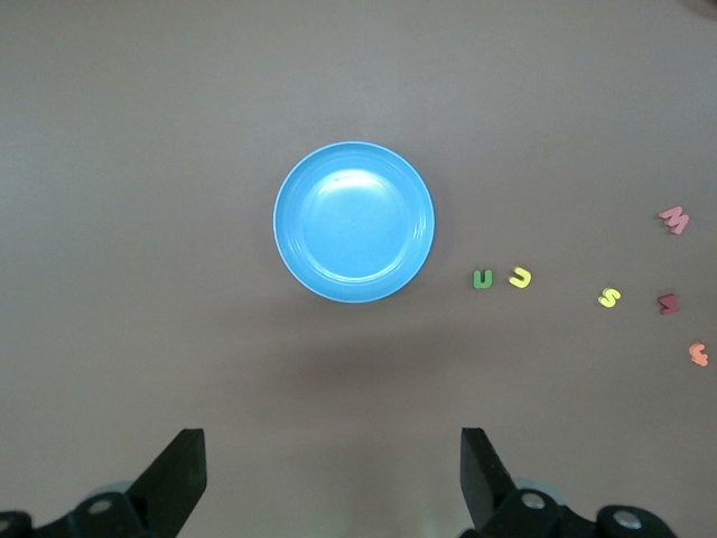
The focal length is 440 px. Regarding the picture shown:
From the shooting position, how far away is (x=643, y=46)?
51.5 cm

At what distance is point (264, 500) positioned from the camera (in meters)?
0.627

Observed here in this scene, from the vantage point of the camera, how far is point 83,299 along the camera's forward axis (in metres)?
0.578

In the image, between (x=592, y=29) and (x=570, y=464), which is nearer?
(x=592, y=29)

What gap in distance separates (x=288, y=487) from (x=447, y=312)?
1.117 ft

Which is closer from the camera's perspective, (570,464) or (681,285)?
(681,285)

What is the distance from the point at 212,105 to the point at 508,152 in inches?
14.59

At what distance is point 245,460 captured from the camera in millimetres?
615

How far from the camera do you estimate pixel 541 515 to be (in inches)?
3.88

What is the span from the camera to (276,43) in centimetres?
51.9

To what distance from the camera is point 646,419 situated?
1.965 feet

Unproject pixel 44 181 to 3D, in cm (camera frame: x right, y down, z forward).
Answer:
(-40.7, -11.9, 55.0)

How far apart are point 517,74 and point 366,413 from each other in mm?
476

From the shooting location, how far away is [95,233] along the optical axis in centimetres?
56.2

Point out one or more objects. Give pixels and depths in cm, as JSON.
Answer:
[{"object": "empty blue plate", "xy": [355, 221], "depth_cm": 55.1}]

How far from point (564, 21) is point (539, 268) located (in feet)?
0.976

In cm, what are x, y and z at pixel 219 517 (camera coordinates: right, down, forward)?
(-21.0, 35.7, 63.1)

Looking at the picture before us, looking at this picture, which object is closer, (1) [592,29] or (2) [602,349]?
(1) [592,29]
